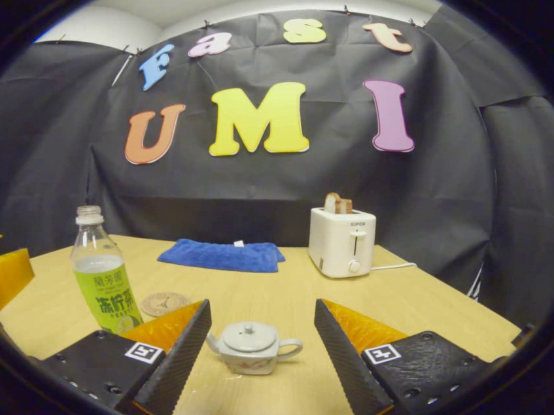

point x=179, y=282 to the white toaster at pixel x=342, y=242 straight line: 37 cm
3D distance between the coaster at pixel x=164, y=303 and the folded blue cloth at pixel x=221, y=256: 28 cm
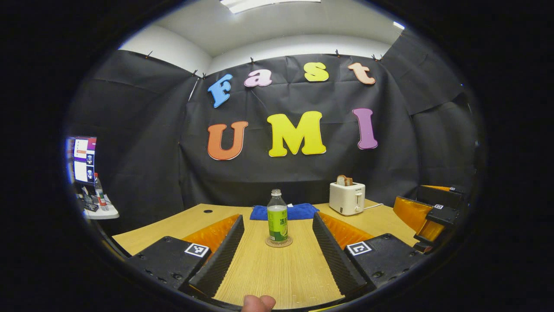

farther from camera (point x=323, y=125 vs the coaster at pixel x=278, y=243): Point x=323, y=125
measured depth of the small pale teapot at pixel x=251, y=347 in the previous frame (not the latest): 15 cm
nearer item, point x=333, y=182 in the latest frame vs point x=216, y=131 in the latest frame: Point x=333, y=182 in the latest frame
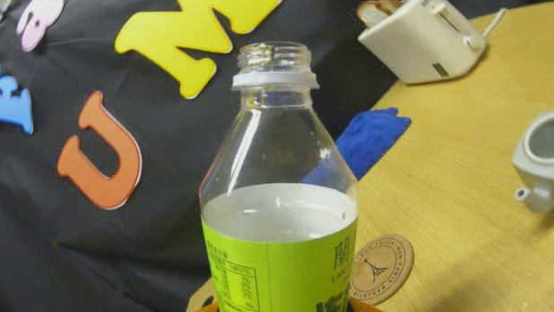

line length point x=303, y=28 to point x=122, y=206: 66 cm
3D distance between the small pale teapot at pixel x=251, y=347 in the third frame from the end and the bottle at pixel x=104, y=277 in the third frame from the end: 15 cm
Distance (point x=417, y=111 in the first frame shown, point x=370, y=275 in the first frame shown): 65 cm
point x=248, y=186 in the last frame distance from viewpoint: 9 cm
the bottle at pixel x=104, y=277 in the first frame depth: 13 cm
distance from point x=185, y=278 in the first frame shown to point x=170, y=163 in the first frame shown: 57 cm
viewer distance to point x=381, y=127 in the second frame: 68 cm
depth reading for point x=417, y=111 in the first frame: 57 cm
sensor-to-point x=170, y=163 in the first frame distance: 78 cm
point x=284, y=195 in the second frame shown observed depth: 74 cm
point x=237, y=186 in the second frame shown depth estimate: 78 cm
